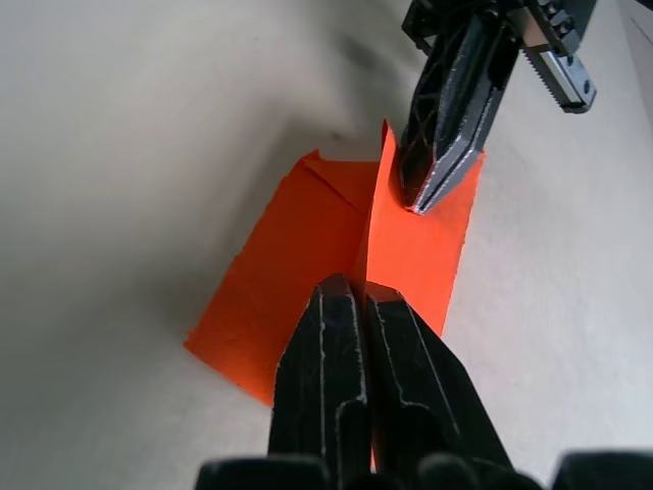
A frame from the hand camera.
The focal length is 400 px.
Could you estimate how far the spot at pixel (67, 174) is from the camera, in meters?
0.092 meters
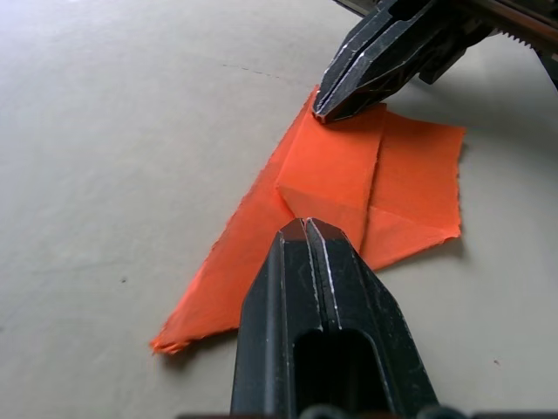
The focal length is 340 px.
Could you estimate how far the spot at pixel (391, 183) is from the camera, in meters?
0.129 meters
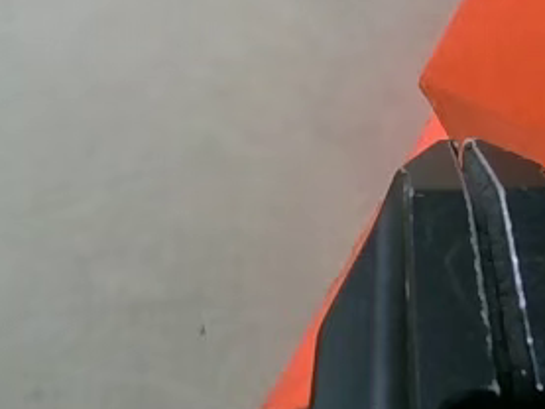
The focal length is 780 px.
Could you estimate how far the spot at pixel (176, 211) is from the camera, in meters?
0.160 meters
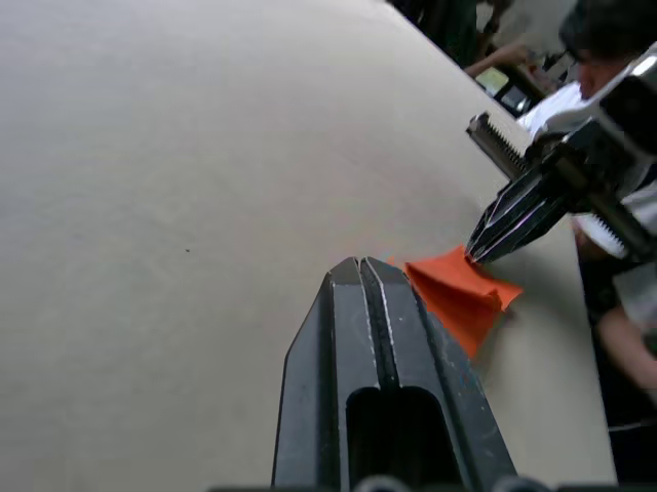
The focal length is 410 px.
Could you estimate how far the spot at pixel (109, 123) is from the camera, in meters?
0.137 meters
